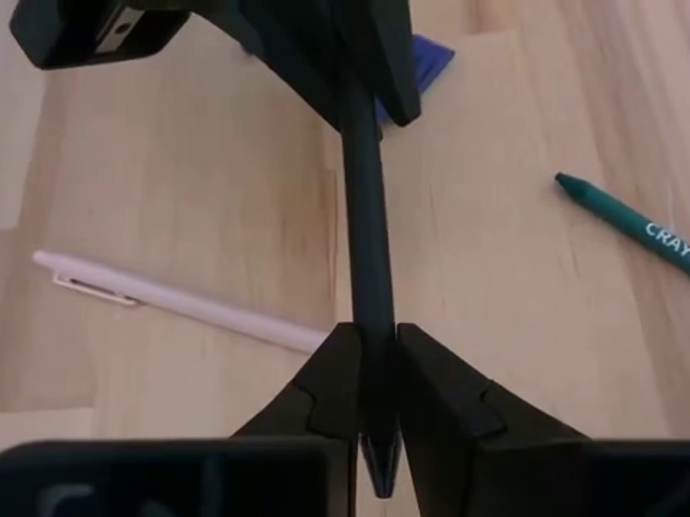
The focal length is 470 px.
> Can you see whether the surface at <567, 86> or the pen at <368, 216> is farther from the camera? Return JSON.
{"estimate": "surface at <567, 86>"}
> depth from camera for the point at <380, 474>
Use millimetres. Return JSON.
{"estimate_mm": 99}
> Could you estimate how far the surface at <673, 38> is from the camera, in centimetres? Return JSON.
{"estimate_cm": 20.7}
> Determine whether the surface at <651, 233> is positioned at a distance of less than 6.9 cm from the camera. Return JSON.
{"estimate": false}
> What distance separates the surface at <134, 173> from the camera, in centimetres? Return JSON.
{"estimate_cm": 20.9}
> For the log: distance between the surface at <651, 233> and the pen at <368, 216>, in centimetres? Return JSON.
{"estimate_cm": 12.2}
